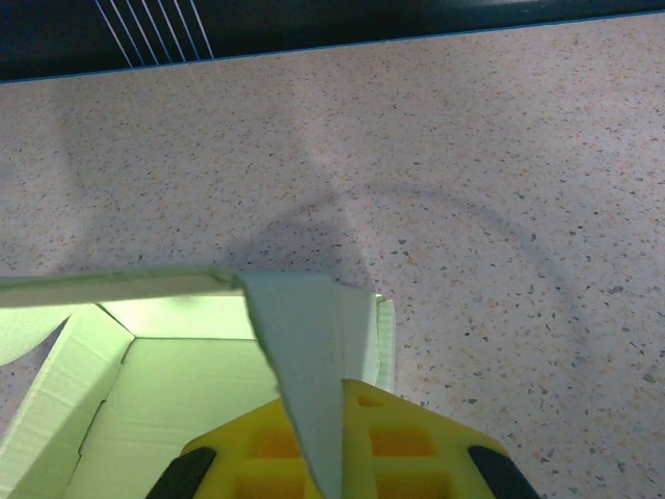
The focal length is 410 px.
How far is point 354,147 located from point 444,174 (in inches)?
2.81

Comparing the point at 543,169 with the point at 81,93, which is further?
the point at 81,93

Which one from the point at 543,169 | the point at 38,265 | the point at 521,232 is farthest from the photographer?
the point at 38,265

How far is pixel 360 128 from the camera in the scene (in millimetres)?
315

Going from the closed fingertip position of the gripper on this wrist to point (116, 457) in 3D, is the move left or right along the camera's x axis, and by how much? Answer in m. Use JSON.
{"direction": "left", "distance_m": 0.102}

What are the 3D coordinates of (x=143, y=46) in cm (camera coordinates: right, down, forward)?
(-22.4, -24.5, 47.5)

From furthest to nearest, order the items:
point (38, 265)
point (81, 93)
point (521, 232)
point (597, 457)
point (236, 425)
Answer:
point (81, 93) → point (38, 265) → point (521, 232) → point (597, 457) → point (236, 425)

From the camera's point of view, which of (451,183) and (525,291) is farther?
(451,183)

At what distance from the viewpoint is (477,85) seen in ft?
1.06

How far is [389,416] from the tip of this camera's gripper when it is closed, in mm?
22

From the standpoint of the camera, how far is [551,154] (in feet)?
0.86

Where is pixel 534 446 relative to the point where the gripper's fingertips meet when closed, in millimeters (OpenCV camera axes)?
(79, 43, 69)

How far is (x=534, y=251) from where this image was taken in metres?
0.22

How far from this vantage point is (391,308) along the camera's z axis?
0.21m

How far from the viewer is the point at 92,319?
197mm

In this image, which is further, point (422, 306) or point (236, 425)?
point (422, 306)

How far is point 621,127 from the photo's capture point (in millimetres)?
267

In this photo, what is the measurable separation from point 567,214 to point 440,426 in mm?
204

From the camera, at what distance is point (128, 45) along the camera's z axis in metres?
0.48

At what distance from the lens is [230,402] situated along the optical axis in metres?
0.20

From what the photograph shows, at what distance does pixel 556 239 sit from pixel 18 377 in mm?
308

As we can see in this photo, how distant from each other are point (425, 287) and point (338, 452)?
16.3 centimetres

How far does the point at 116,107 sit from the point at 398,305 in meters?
0.37

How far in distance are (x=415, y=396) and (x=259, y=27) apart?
42.3 cm

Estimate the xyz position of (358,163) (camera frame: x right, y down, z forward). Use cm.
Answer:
(1.8, -6.4, 28.8)

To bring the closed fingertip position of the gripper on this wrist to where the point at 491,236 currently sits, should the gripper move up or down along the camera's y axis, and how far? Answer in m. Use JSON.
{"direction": "up", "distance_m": 0.044}

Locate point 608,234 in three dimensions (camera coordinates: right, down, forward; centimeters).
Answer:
(14.8, -1.0, 21.7)
